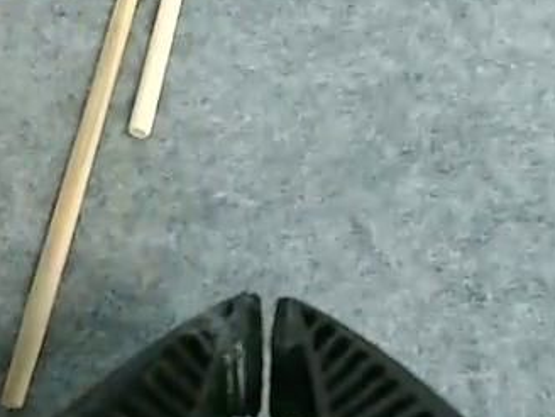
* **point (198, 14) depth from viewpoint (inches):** 8.5
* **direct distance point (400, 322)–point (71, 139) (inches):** 3.7
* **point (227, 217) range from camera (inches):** 7.4
